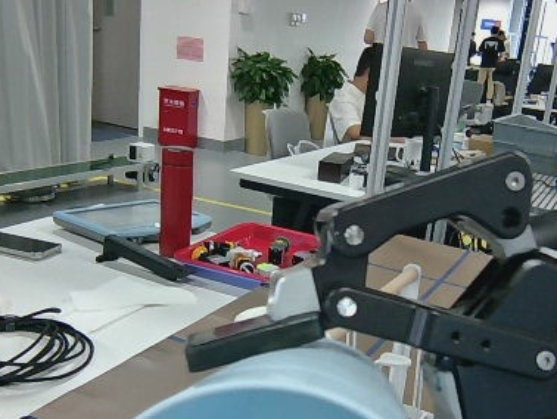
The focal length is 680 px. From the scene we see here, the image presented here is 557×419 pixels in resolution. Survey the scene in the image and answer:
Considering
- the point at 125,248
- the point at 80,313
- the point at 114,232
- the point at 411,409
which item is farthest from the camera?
the point at 114,232

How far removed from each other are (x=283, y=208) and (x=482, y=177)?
6.864 feet

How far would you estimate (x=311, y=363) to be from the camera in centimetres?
16.1

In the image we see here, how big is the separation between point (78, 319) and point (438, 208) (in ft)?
3.299

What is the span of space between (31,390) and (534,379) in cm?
83.1

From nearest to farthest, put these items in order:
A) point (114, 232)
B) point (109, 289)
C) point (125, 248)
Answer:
point (109, 289)
point (125, 248)
point (114, 232)

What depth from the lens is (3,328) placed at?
40.95 inches

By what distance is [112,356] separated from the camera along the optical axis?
3.292 ft

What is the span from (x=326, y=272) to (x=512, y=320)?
5.5cm

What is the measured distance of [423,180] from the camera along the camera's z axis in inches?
7.34

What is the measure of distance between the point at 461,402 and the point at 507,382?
0.014 m

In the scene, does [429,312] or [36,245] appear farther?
[36,245]

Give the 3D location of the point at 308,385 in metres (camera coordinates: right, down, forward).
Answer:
(0.006, 0.036, 0.136)

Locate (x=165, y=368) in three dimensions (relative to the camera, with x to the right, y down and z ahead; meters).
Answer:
(-0.135, 0.190, 0.823)

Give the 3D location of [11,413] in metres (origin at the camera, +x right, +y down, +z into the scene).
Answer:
(-0.322, 0.247, 0.839)

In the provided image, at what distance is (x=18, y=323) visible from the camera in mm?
1050

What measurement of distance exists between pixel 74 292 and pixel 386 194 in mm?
1103

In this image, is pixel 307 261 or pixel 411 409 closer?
pixel 307 261

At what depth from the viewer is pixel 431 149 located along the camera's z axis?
228.8cm

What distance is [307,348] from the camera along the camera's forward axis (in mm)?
183

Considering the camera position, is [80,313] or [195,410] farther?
[80,313]

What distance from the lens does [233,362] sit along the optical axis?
0.179m

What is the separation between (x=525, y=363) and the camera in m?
0.181
